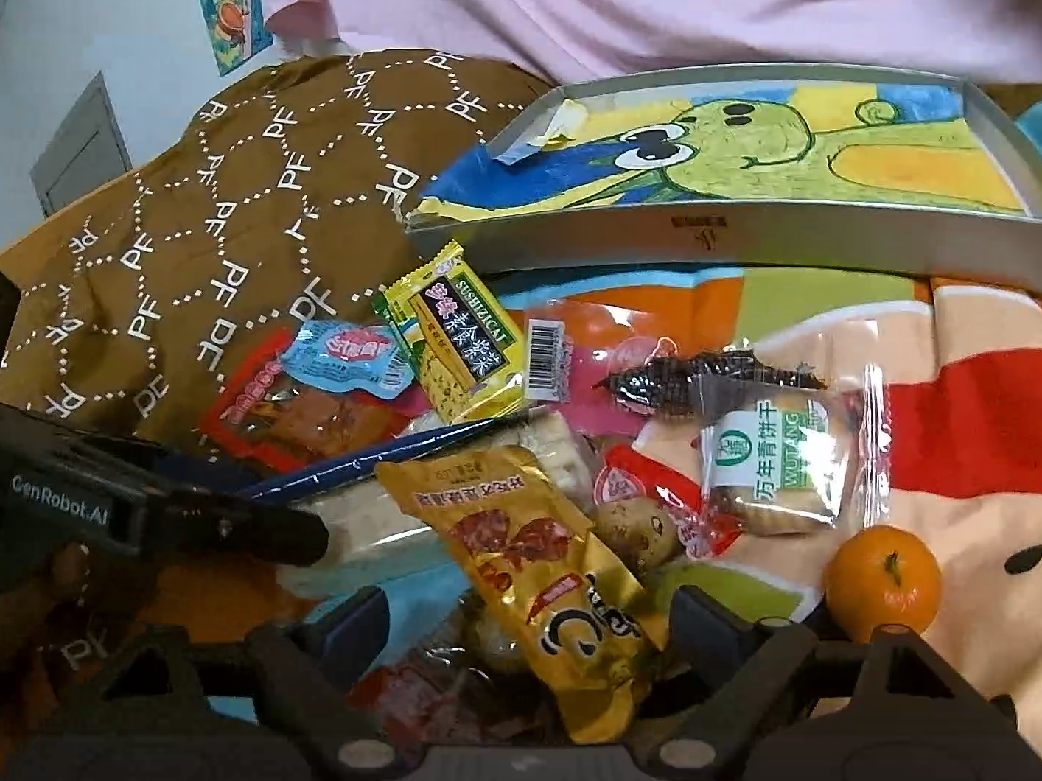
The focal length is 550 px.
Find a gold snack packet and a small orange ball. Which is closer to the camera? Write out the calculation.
Gold snack packet: at (463, 345), depth ≈ 24.6 cm
Small orange ball: at (881, 578), depth ≈ 12.5 cm
Depths: 12.5 < 24.6
Closer: small orange ball
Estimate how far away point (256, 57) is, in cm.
58.9
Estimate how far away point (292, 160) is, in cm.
35.0
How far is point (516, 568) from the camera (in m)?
0.131
